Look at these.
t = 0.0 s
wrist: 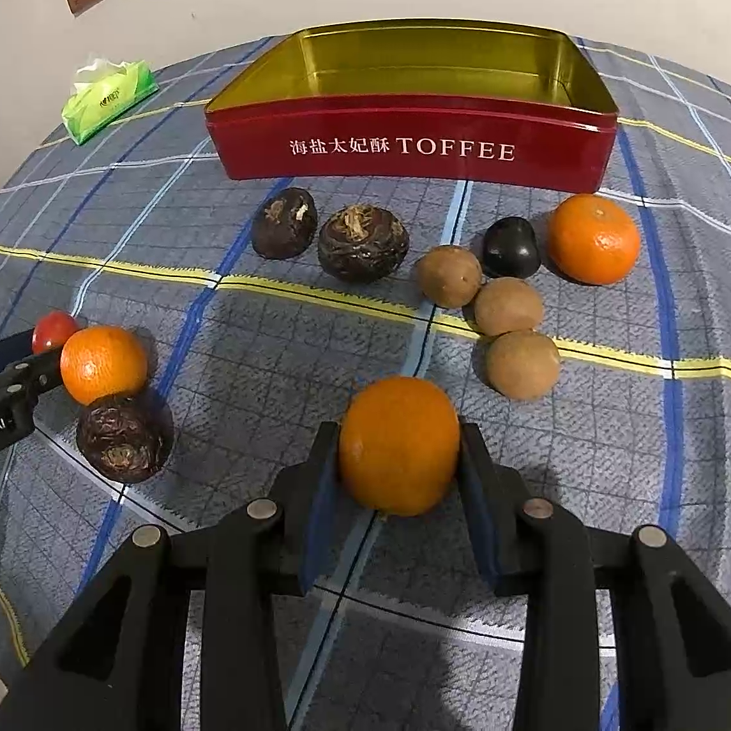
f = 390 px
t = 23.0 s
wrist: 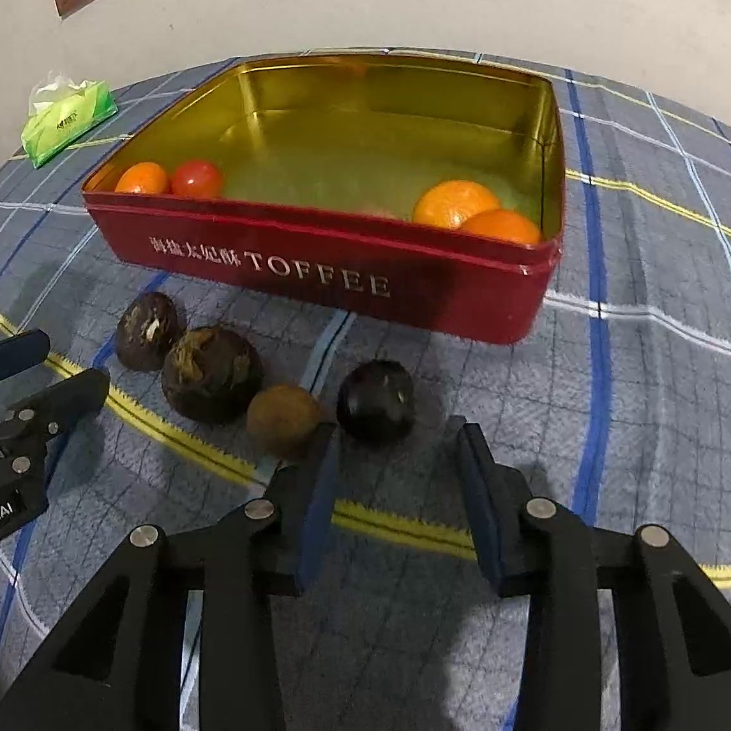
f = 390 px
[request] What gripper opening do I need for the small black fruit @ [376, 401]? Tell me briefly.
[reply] Just about 2.4 cm.
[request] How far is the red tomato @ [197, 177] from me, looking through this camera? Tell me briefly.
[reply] About 18.5 cm from the camera.
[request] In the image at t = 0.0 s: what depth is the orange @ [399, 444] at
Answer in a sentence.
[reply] The orange @ [399, 444] sits about 10.0 cm away.
